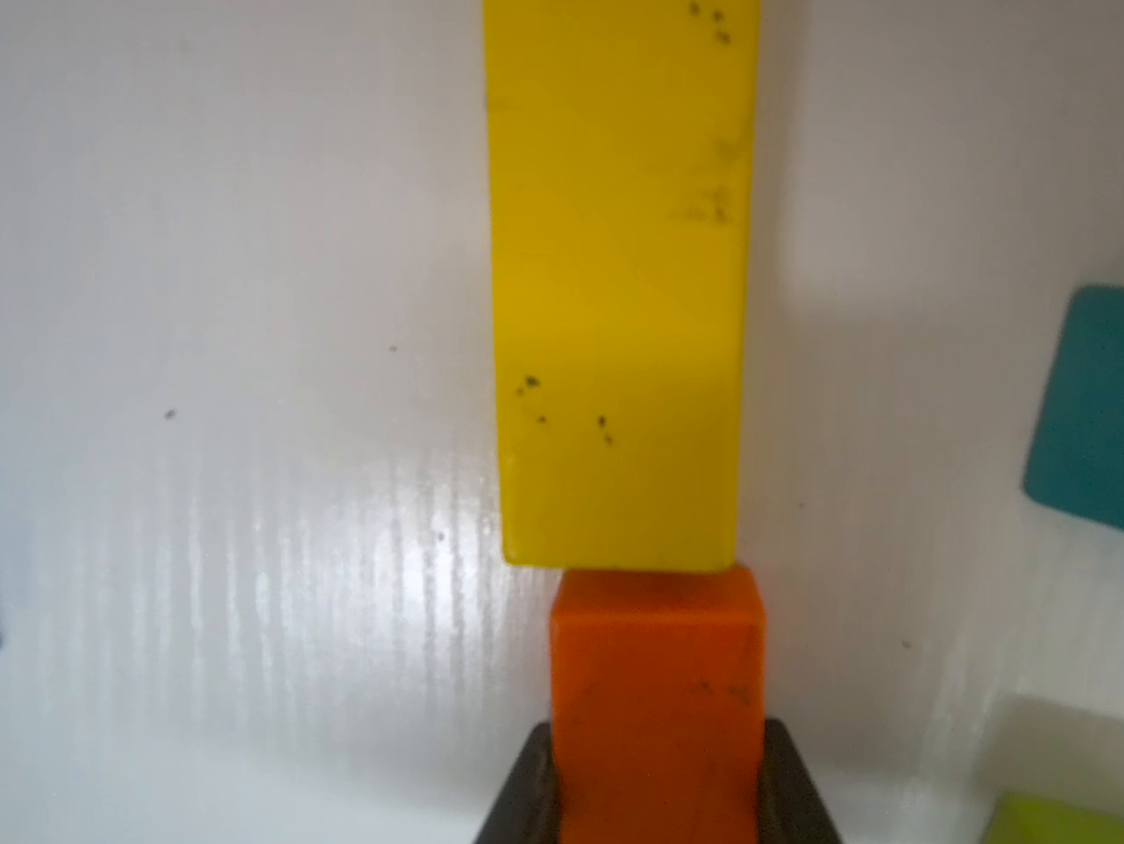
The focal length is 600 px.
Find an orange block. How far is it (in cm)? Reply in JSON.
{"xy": [657, 637], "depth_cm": 7.7}
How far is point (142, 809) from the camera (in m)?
0.101
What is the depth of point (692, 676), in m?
0.078
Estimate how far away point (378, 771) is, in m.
0.101
